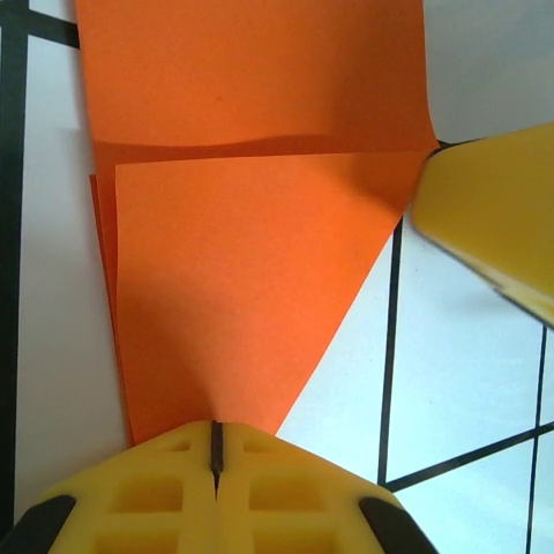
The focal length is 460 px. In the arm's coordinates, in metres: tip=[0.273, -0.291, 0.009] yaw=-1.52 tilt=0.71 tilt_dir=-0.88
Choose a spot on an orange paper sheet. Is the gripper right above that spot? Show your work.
Orange paper sheet: pixel (193, 80)
Going straight down, the gripper lands at: (208, 441)
Error right in the picture: about -0.004 m
Error up in the picture: about 0.073 m
Picture right, in the arm's axes = (cos(yaw), sin(yaw)) = (cos(-1.52), sin(-1.52)) = (0.051, -0.999)
Picture up, in the arm's axes = (-sin(yaw), cos(yaw)) = (0.999, 0.051)
Move = error right * picture right + error up * picture up = -0.004 * (0.051, -0.999) + 0.073 * (0.999, 0.051) = (0.073, 0.008) m
Target = tip + move = (0.273, -0.291) + (0.073, 0.008) = (0.346, -0.283) m
Distance to move = sqrt(0.073^2 + 0.008^2) = 0.073 m
Lined up (within 0.02 m)? 0.073 >= 0.02, so no
